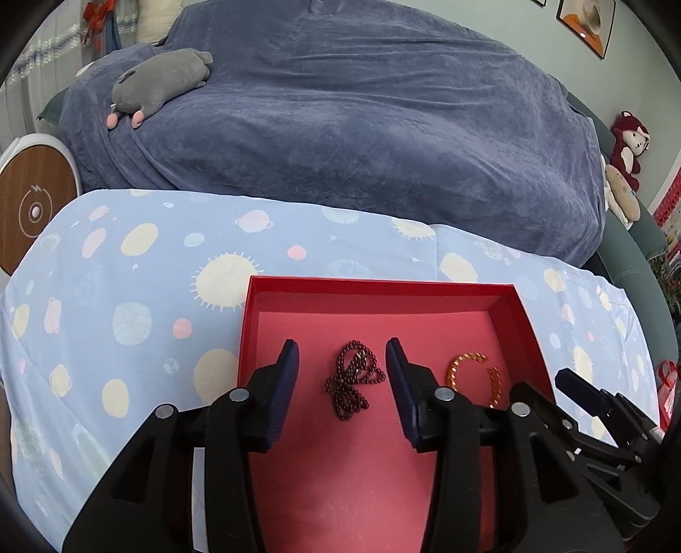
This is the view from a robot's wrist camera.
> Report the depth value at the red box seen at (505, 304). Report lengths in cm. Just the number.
22.7
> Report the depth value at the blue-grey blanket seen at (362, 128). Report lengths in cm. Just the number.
62.2
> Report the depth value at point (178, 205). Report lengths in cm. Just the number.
27.9
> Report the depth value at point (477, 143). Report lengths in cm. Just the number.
72.8
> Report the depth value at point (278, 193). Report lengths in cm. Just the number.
69.0
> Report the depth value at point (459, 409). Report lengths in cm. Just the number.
6.7
